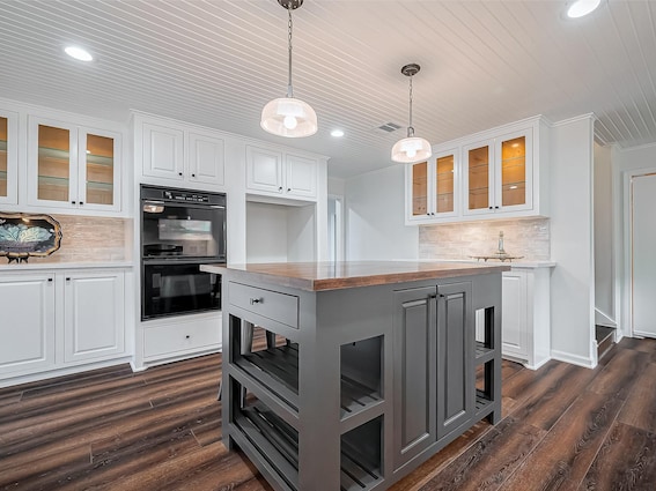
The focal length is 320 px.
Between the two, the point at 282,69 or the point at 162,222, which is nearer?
the point at 282,69

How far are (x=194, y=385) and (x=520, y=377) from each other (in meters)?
2.75

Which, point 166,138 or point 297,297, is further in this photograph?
point 166,138

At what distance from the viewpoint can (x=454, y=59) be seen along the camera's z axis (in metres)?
2.17

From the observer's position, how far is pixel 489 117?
10.2 feet

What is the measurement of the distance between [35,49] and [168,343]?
2.46 meters

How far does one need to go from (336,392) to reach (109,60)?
258 cm

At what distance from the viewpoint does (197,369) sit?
119 inches

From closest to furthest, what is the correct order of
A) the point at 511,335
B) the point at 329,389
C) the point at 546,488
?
1. the point at 329,389
2. the point at 546,488
3. the point at 511,335

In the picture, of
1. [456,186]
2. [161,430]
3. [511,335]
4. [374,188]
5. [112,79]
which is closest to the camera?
[161,430]

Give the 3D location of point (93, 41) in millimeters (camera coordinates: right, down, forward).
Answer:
(-1442, -1264, 2066)

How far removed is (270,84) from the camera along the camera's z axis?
258 cm

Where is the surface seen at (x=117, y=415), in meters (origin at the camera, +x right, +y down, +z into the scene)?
(-1.40, 1.14, 2.23)

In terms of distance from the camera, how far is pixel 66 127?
312cm

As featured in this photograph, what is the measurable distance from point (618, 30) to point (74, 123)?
14.1ft

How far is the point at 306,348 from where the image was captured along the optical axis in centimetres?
123

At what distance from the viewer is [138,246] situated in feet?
10.0

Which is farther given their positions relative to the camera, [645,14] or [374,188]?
[374,188]

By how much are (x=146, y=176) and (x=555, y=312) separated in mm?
4212

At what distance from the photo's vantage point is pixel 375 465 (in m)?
1.48

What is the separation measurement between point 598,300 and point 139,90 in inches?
215

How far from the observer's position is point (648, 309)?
374 centimetres

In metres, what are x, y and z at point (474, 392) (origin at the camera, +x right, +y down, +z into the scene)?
(0.87, 0.87, 1.87)
